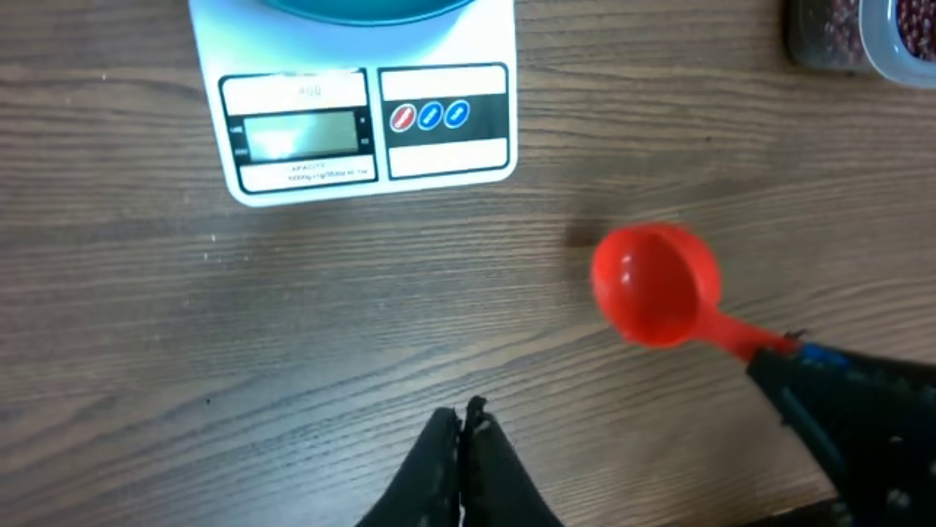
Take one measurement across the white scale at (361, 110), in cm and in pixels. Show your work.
Actual size: about 15.1 cm
Opposite edges: (209, 103), (516, 103)
Apparent size = 516 - 209 = 307 px
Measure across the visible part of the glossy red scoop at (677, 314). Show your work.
Actual size: about 4.9 cm
Opposite edges: (645, 345), (718, 276)
Apparent size = sqrt((718 - 645)^2 + (345 - 276)^2) = 100 px
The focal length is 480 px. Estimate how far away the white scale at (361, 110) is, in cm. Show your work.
Distance = focal length * actual size / apparent size = 480 * 15.1 / 307 = 23.6 cm
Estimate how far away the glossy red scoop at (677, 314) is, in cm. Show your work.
Distance = focal length * actual size / apparent size = 480 * 4.9 / 100 = 23.5 cm
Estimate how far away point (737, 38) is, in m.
0.30
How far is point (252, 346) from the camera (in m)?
0.27
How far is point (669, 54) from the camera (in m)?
0.29
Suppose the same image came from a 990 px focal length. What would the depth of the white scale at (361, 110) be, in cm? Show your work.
Distance = focal length * actual size / apparent size = 990 * 15.1 / 307 = 48.7 cm
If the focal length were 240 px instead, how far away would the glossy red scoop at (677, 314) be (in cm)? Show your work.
Distance = focal length * actual size / apparent size = 240 * 4.9 / 100 = 11.8 cm
